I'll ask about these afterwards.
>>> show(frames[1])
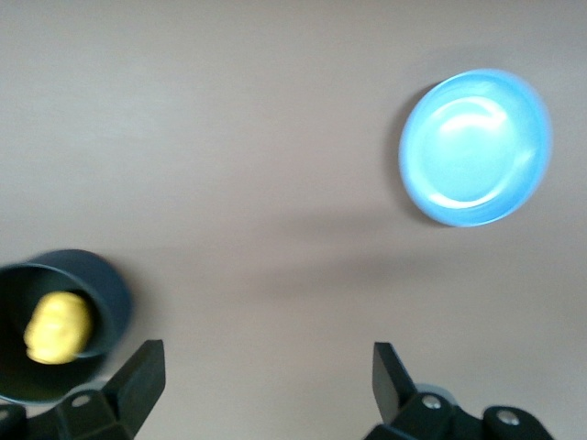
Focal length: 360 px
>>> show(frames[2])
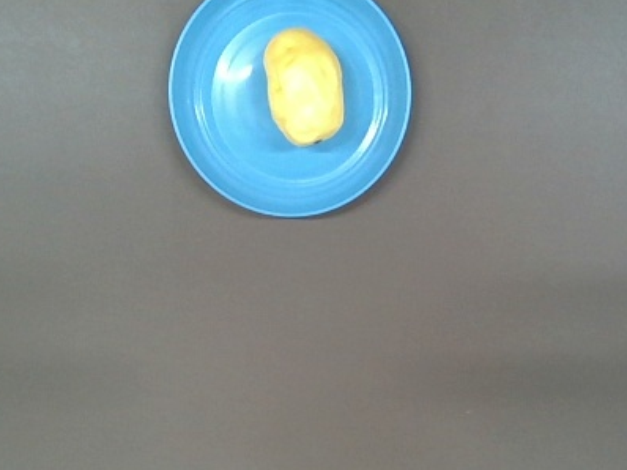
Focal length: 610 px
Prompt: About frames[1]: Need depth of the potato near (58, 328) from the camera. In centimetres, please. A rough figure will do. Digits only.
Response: 41

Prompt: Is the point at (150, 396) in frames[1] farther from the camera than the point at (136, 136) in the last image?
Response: No

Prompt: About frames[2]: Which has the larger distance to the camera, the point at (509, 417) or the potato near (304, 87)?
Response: point at (509, 417)

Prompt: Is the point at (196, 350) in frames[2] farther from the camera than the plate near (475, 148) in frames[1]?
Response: Yes

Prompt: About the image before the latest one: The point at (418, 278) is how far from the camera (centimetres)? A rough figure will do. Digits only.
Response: 51

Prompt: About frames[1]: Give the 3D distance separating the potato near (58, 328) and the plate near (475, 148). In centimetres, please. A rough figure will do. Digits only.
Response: 57

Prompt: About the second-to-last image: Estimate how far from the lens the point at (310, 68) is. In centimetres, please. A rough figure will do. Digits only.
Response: 45

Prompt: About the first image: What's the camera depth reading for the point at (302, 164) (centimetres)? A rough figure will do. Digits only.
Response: 47

